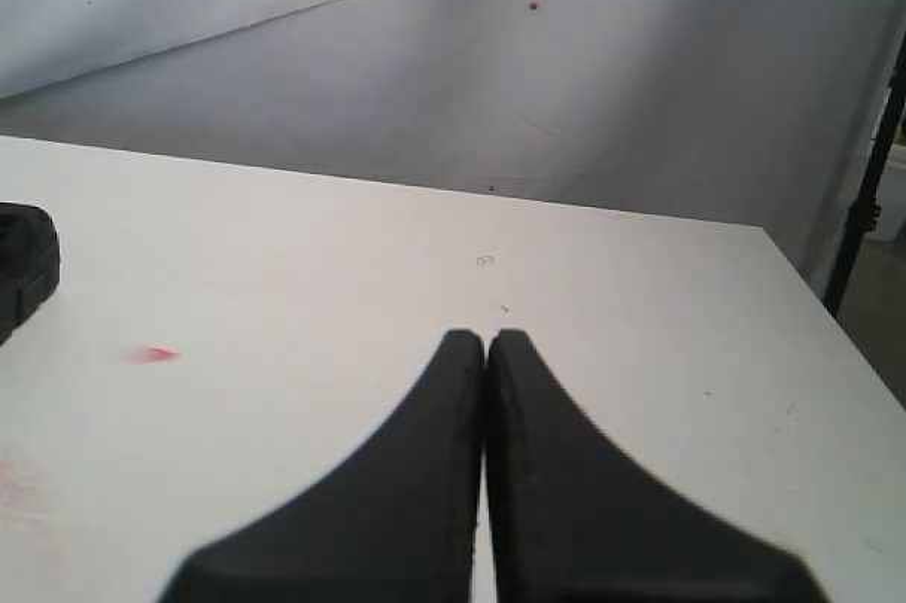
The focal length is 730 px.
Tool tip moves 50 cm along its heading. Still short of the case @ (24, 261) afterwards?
Nope.
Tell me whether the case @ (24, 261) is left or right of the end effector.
Left.
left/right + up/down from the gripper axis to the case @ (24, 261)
26.7 cm to the left, then 10.6 cm down.
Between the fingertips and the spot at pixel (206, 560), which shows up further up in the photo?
The fingertips.
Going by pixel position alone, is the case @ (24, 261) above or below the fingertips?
Above.
